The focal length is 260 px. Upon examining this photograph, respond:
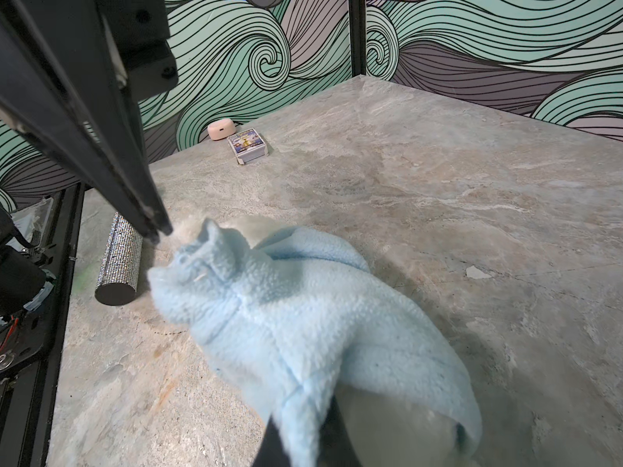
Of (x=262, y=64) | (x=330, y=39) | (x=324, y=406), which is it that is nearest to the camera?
(x=324, y=406)

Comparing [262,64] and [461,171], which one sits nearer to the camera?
[461,171]

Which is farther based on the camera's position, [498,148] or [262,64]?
[262,64]

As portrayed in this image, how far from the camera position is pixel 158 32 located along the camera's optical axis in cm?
12.2

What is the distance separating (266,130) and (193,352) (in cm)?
45.1

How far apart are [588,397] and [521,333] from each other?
1.93 inches

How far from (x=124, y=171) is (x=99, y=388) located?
0.266 m

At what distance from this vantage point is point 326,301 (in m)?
0.085

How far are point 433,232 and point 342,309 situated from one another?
26.1 cm

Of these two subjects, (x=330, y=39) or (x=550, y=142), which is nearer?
(x=550, y=142)

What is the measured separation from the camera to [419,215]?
330 mm

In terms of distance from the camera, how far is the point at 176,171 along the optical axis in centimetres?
51.2

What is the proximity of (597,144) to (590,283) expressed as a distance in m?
0.244

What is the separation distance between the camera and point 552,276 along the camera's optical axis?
250 millimetres

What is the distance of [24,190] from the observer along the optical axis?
50.6cm

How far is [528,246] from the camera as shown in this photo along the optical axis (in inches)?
10.87

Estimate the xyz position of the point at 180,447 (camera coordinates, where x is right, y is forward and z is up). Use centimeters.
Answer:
(-10.3, 20.4, -15.6)

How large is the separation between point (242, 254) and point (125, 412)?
0.238 m

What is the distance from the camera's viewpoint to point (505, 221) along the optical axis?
0.989 ft

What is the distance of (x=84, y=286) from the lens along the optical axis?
0.338 meters

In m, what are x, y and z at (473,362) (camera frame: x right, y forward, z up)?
(0.127, 0.213, -0.095)

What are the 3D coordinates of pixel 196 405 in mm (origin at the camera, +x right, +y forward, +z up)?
(-98, 222, -137)

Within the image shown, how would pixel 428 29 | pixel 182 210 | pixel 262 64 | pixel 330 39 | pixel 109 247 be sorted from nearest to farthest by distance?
pixel 109 247 < pixel 182 210 < pixel 428 29 < pixel 262 64 < pixel 330 39
